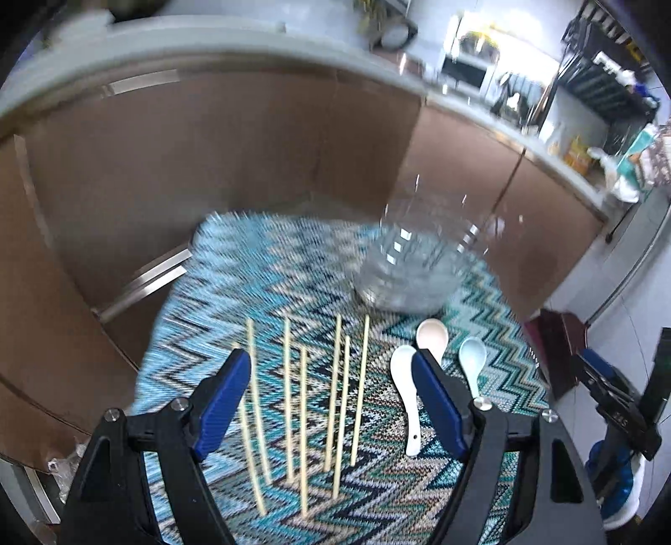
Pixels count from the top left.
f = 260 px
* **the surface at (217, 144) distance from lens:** 33.7 cm
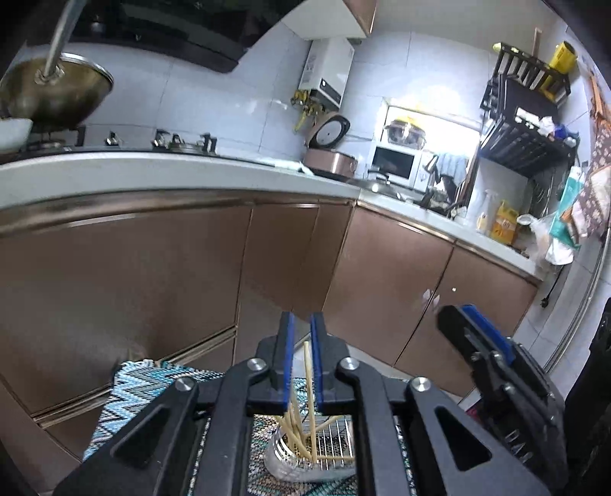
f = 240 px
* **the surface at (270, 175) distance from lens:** 45.4 cm
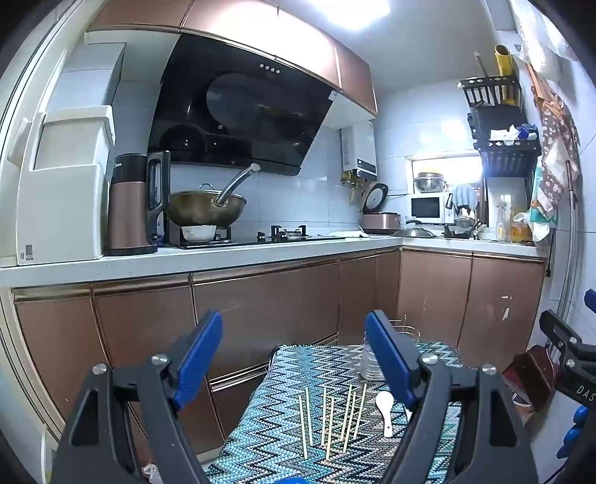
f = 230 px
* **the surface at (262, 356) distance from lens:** 68.3 cm
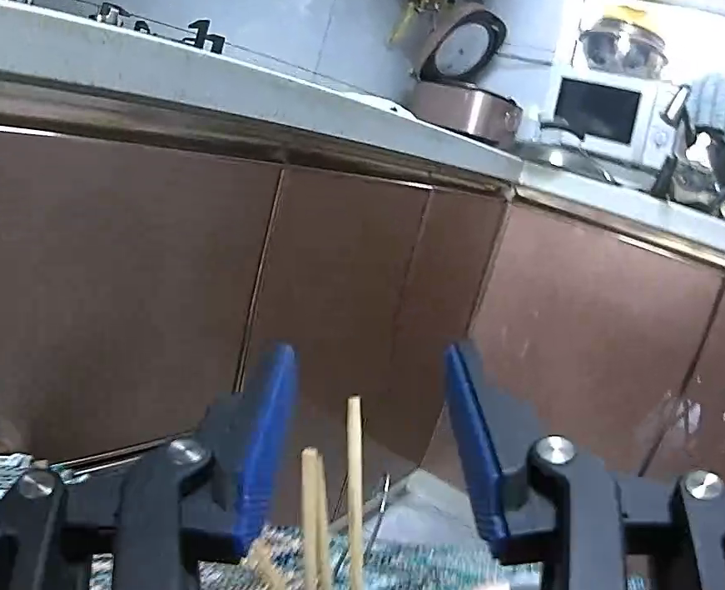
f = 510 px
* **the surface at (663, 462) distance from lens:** 81.7 cm
